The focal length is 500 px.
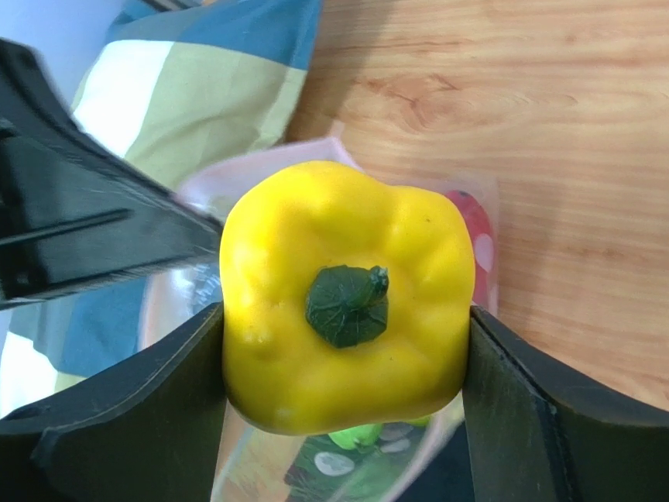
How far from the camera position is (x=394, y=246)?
12.6 centimetres

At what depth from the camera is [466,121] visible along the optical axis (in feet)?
1.451

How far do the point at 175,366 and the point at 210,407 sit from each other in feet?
0.083

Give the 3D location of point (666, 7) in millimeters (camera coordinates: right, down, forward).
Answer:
(239, -175, 354)

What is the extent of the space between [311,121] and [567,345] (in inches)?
14.01

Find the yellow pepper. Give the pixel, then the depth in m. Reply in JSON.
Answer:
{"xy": [344, 260], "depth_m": 0.125}

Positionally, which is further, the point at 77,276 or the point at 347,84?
the point at 347,84

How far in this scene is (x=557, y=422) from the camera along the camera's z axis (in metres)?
0.072

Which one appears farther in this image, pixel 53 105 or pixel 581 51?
pixel 581 51

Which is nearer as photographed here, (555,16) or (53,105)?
(53,105)

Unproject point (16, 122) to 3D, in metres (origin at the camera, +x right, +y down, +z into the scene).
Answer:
(-0.109, -0.044, 0.172)

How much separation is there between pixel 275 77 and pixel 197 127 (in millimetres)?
91

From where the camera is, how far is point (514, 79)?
419 millimetres

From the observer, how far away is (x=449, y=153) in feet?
1.468

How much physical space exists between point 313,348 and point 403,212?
0.041 meters

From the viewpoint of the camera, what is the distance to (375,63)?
1.701 feet

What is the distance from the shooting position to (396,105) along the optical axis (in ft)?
1.620

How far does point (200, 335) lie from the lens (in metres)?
0.119
